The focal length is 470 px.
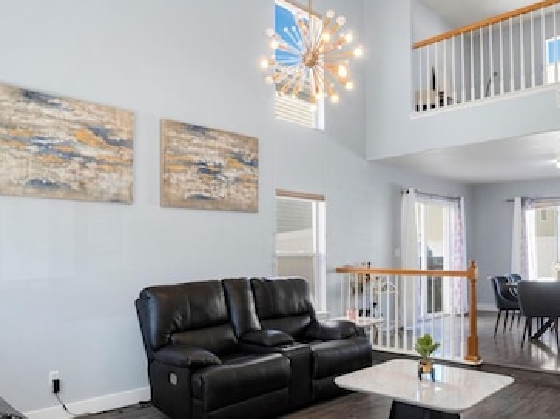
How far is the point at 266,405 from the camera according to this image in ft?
10.8

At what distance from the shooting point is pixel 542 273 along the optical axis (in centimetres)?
864

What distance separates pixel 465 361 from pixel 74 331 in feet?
12.2

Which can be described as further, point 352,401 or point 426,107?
point 426,107

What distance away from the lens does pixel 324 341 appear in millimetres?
4120

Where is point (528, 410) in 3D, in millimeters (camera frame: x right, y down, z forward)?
(1929, 1569, 3538)

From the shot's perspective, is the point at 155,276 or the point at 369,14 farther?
the point at 369,14

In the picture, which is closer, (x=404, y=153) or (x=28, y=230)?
(x=28, y=230)

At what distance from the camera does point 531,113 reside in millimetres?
5167

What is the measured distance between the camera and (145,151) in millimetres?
4094

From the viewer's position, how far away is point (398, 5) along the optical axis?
638 centimetres

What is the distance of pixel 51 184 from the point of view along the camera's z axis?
11.5ft

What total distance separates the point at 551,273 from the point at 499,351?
424 cm

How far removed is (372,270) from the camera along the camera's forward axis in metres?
5.38

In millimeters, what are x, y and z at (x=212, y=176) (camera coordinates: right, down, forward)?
(-655, -304, 4547)

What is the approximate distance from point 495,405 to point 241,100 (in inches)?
144

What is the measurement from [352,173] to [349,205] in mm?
438

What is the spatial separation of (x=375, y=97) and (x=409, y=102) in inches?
20.4

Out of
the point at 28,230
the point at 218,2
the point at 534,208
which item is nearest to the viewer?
the point at 28,230

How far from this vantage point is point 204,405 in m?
2.99

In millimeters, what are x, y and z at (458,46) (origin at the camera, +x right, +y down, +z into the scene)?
(2762, -2483, 7590)

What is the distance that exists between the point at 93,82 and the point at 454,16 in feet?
22.4

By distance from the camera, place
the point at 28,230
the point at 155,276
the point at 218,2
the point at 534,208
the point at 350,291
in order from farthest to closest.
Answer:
1. the point at 534,208
2. the point at 350,291
3. the point at 218,2
4. the point at 155,276
5. the point at 28,230
